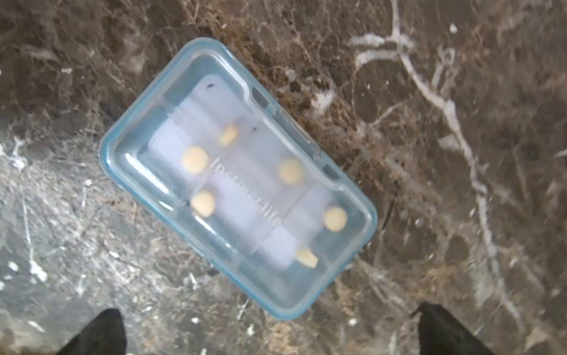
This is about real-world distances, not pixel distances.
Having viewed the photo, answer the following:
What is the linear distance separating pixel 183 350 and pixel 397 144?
148 millimetres

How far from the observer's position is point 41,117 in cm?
13.9

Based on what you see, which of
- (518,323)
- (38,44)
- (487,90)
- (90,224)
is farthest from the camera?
(518,323)

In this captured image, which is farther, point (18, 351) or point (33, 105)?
point (18, 351)

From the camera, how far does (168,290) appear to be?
171mm

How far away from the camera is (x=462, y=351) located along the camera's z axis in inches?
3.22

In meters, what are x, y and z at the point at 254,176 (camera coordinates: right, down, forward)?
(-0.014, -0.001, 0.165)

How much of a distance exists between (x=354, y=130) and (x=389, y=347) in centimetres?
12.1

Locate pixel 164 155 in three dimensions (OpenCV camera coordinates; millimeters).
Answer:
(-55, -10, 153)

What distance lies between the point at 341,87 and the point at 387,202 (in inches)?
2.50

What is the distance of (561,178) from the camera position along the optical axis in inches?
8.01

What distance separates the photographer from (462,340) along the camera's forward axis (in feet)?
0.276

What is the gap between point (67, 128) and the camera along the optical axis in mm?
143

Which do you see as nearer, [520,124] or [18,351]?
[18,351]

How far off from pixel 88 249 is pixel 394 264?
15.7 cm

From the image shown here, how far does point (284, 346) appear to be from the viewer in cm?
19.3

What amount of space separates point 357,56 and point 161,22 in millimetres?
93

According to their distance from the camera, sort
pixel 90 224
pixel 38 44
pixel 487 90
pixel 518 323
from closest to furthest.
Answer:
pixel 38 44, pixel 90 224, pixel 487 90, pixel 518 323

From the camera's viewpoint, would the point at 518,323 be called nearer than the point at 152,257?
No

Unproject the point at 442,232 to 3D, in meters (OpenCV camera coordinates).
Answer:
(0.089, 0.027, 0.196)

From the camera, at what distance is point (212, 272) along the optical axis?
17.4cm

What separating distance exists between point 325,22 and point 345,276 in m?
0.124

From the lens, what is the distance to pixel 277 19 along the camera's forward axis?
149 mm
